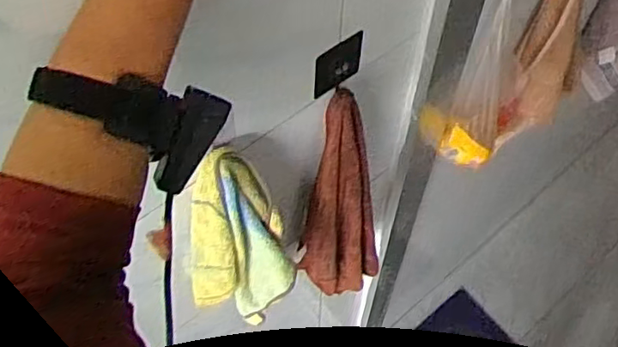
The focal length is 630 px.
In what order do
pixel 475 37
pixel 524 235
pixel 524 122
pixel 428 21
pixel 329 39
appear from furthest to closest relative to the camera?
pixel 524 235, pixel 524 122, pixel 475 37, pixel 428 21, pixel 329 39

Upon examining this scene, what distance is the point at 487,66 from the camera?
90.6cm

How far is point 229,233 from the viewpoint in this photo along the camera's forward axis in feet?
2.274

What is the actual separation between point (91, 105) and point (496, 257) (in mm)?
2071

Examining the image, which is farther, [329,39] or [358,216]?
[358,216]

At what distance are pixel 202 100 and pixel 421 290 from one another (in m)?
1.786

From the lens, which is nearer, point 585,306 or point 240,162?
point 240,162

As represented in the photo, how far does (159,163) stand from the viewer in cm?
40.8

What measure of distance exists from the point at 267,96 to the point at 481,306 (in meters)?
1.835

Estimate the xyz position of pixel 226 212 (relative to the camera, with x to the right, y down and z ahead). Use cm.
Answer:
(-8.8, 4.1, 67.2)

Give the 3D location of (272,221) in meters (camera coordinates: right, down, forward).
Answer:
(-0.041, 0.054, 0.715)

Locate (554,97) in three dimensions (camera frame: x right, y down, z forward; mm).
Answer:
(408, -126, 1051)

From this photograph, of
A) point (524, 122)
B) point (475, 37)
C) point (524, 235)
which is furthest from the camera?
point (524, 235)

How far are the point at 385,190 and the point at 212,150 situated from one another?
49.5cm

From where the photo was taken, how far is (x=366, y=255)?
983 millimetres

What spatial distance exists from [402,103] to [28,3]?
571mm

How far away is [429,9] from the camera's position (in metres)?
0.735

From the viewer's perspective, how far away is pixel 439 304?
7.188ft

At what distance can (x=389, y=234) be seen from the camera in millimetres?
1229

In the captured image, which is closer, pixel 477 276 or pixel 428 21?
pixel 428 21

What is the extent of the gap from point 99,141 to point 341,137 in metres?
0.417

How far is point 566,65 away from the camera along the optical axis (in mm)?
1002

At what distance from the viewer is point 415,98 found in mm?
869
